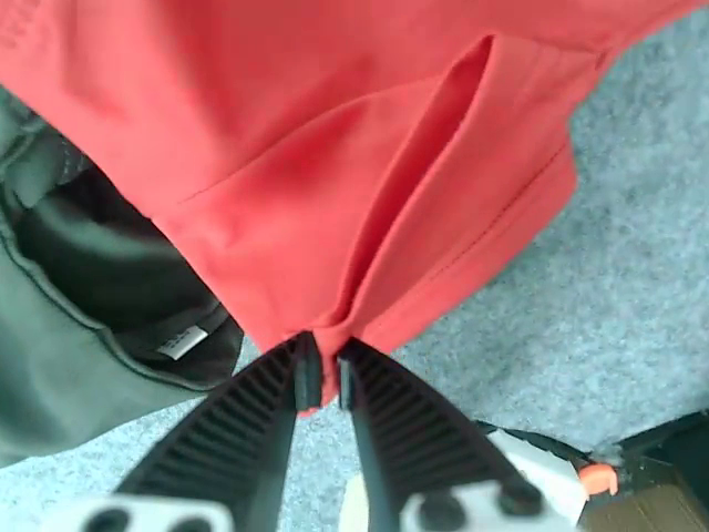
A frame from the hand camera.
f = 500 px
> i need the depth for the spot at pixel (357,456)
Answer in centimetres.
24.0 centimetres
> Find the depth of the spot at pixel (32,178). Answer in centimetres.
14.1 centimetres
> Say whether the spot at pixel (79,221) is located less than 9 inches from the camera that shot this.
Yep
